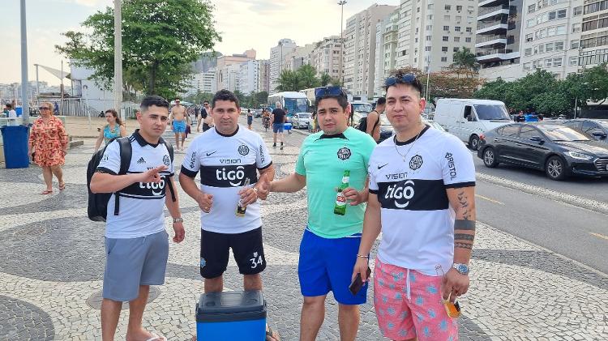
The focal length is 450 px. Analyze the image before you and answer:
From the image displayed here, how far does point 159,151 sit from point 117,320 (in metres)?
1.26

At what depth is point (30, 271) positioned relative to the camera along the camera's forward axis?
4977mm

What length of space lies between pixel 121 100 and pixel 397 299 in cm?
1818

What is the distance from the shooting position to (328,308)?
165 inches

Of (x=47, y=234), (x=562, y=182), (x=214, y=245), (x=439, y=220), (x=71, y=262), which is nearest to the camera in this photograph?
(x=439, y=220)

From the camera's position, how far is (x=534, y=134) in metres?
13.4

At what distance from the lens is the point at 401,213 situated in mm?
2531

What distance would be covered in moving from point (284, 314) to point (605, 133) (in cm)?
1653

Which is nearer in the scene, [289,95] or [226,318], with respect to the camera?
[226,318]

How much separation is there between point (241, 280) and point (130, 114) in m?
38.3

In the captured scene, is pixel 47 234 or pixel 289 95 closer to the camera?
pixel 47 234

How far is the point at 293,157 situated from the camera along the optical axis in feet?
51.8

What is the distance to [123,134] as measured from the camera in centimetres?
955

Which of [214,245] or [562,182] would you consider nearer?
[214,245]

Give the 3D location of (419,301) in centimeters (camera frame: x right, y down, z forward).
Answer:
(63, 72, 246)

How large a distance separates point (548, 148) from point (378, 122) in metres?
6.35

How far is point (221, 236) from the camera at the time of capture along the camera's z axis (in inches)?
139

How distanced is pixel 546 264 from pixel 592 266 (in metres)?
0.58

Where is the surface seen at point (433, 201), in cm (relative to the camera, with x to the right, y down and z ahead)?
(71, 17, 246)

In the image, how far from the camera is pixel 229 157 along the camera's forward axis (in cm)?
354

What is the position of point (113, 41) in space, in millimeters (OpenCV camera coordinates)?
(-14900, -10060, 35188)

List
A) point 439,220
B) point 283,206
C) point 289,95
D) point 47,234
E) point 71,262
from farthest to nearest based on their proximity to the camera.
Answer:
point 289,95 → point 283,206 → point 47,234 → point 71,262 → point 439,220

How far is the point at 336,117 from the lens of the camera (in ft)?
10.4
